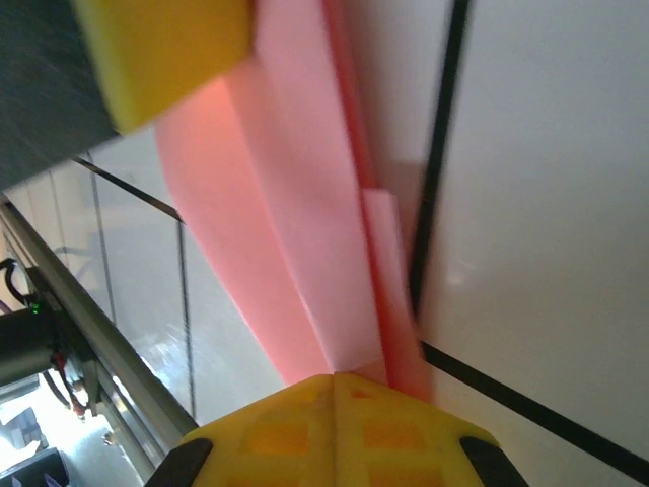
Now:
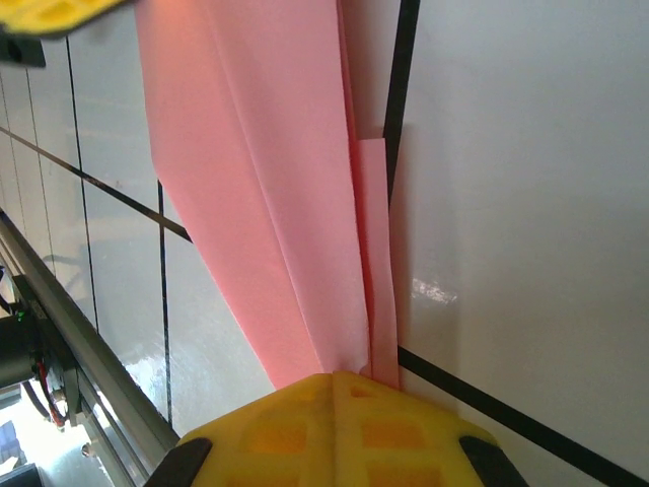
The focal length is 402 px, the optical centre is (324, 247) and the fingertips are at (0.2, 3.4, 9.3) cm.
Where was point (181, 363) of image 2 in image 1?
[200, 355]
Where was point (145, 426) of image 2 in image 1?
[163, 414]
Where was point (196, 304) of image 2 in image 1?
[214, 300]
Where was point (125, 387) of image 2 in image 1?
[143, 377]
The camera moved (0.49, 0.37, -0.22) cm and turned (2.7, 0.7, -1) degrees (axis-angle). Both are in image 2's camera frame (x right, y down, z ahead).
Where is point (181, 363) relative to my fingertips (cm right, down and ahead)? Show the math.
In image 1: (200, 355)
Lens distortion: small, but the point shifts too little to triangulate reliably
Depth by eye: about 16.3 cm
Right of the camera = (x - centre x) * depth / focal length = (181 - 324) * 16.3 / 402 = -5.8 cm
Down from the camera = (y - centre y) * depth / focal length = (363 - 247) * 16.3 / 402 = 4.7 cm
From the fingertips = (right, down, depth) - fingertips = (-5.8, 4.7, 16.3) - (0.2, 3.4, 9.3) = (-6.0, 1.3, 7.0) cm
If I closed now, would that point be between the fingertips? no
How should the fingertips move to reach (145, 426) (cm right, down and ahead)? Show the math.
In image 1: (163, 414)
Lens distortion: small, but the point shifts too little to triangulate reliably
Depth by eye: about 21.6 cm
Right of the camera = (x - centre x) * depth / focal length = (145 - 324) * 21.6 / 402 = -9.6 cm
Down from the camera = (y - centre y) * depth / focal length = (426 - 247) * 21.6 / 402 = 9.6 cm
From the fingertips = (right, down, depth) - fingertips = (-9.6, 9.6, 21.6) - (0.2, 3.4, 9.3) = (-9.8, 6.2, 12.3) cm
If I closed now, would that point be between the fingertips? no
